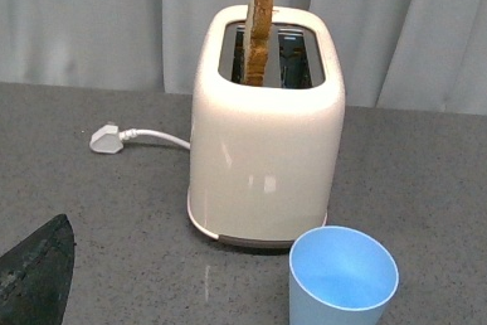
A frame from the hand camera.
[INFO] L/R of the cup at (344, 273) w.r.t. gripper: right
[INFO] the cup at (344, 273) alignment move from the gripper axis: right: 3 in, down: 9 in
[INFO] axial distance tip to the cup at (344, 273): 9 in
